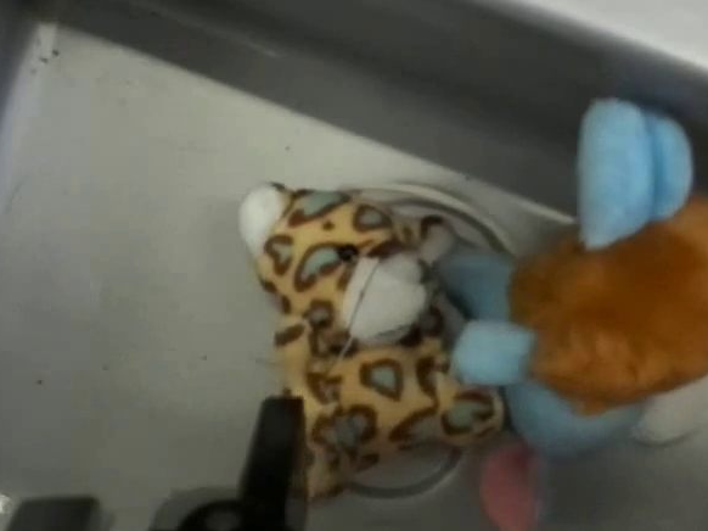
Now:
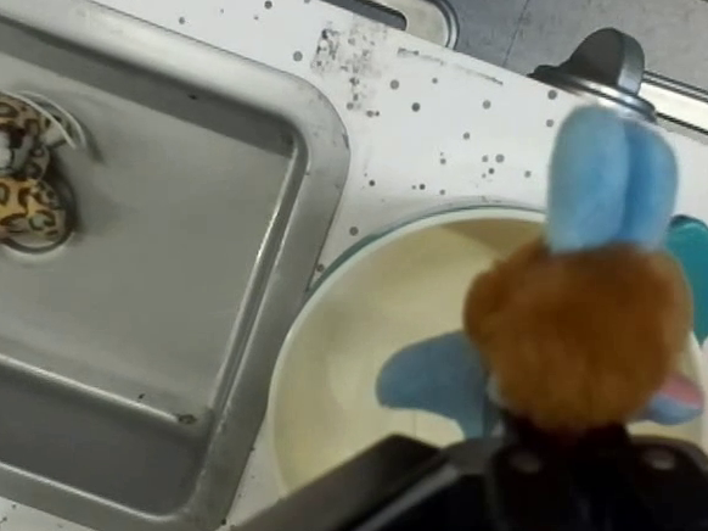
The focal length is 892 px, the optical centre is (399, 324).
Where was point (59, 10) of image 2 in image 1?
[659, 22]
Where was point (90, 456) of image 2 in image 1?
out of view
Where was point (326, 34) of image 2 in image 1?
out of view
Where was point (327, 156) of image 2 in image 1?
out of view
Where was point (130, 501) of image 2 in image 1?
out of view
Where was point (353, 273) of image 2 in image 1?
out of view
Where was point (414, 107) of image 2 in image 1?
out of view
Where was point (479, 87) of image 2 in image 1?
out of view
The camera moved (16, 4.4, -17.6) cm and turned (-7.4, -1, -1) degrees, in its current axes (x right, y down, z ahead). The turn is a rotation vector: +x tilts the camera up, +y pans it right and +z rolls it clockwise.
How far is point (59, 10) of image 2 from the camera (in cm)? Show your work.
Same point in image 1: (659, 22)
Lens distortion: small
Without the rotation = (659, 22) rotated by (7.4, 1, 1) degrees = (697, -110)
Parallax in x = 697 − 59 = 638 px
Pixels from centre = 697 − 399 = 298 px
Depth = (focal length × move right − pixels from centre × move ahead) / parallax = (892 × 16 − 298 × (-17.6)) / 638 = (14272 − (-5244.8)) / 638 = 19516.8 / 638 = 30.6 cm
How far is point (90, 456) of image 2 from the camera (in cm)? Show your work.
Same point in image 1: out of view, so can't triangulate
Estimated depth ≈ 35.9 cm
